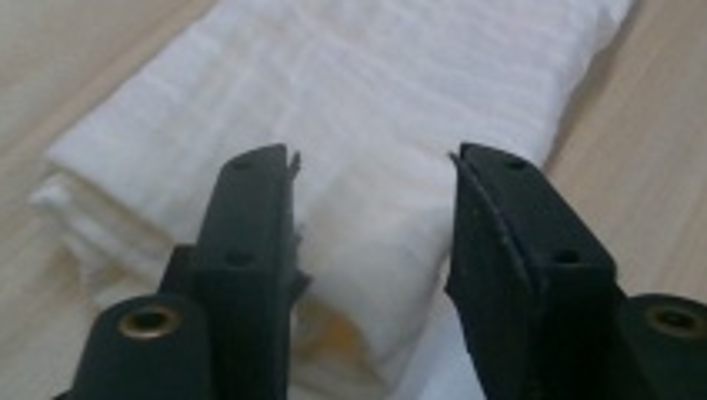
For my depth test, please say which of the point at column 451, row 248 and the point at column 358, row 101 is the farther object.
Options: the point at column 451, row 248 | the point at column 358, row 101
the point at column 358, row 101
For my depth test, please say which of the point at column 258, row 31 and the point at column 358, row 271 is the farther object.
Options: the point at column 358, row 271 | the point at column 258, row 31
the point at column 258, row 31
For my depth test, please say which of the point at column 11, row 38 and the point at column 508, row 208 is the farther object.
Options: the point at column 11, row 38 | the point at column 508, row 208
the point at column 11, row 38
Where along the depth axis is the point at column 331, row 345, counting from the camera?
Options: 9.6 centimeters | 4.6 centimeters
9.6 centimeters
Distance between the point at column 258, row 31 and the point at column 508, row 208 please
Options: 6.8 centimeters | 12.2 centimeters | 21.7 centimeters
6.8 centimeters
